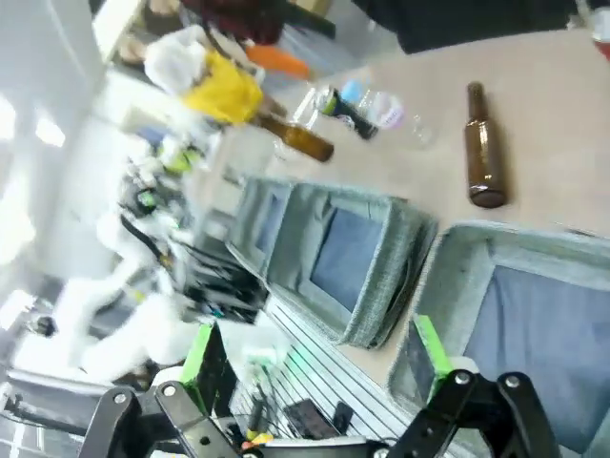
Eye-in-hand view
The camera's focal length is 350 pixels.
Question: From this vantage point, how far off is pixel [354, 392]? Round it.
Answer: 28 in

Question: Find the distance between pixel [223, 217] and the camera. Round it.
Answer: 109 in

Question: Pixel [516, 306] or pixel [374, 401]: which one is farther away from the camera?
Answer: pixel [374, 401]

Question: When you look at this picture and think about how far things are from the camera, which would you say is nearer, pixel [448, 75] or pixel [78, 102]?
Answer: pixel [448, 75]

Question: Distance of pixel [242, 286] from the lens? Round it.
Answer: 104 in

